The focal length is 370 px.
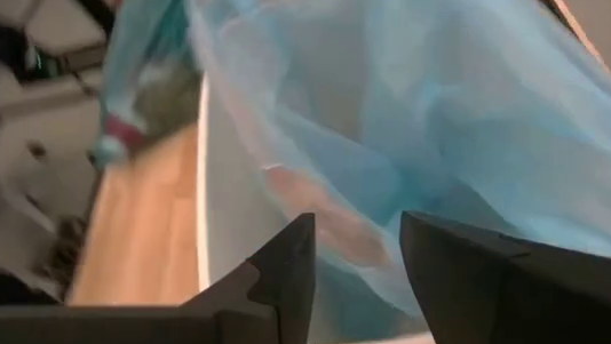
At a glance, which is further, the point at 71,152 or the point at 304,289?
the point at 71,152

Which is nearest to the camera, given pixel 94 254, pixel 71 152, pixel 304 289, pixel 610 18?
pixel 304 289

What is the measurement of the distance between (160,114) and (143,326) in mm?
609

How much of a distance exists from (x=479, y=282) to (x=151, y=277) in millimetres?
516

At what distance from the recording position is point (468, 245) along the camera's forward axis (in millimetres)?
73

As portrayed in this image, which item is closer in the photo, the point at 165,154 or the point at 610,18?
the point at 165,154

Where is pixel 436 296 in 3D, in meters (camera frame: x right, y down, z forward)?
(0.027, 0.026, 0.076)

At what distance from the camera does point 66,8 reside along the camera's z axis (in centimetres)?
253.5

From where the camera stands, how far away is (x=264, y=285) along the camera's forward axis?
0.221 feet

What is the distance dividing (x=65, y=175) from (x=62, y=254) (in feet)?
4.710

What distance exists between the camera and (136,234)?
1.791 ft

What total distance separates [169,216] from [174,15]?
32.1cm

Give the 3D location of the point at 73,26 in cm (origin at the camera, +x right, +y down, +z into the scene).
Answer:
(-147.9, -92.9, 238.4)

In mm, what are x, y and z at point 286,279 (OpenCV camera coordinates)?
(-4, 21, 72)

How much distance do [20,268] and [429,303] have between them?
6.262 feet

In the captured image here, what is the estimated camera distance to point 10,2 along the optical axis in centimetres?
280.5

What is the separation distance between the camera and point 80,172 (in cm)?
172.2

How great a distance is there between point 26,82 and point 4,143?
5.033 ft

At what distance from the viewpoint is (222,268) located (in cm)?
19.1

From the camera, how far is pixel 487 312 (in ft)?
0.181

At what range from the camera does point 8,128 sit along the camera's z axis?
2043mm

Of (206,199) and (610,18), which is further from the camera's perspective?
(610,18)

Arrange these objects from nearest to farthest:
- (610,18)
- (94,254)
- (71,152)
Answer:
(94,254)
(610,18)
(71,152)
